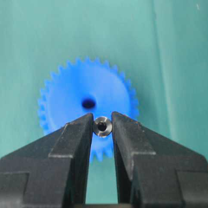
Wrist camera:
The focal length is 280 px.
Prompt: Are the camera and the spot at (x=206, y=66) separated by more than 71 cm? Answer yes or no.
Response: No.

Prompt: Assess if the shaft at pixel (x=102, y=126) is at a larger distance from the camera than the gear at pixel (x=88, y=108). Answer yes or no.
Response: No.

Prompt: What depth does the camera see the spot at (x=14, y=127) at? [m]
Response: 0.271 m.

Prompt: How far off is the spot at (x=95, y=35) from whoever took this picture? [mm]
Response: 290 mm.

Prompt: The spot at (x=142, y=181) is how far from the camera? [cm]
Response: 7.6 cm.

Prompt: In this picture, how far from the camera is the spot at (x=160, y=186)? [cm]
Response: 7.4 cm.

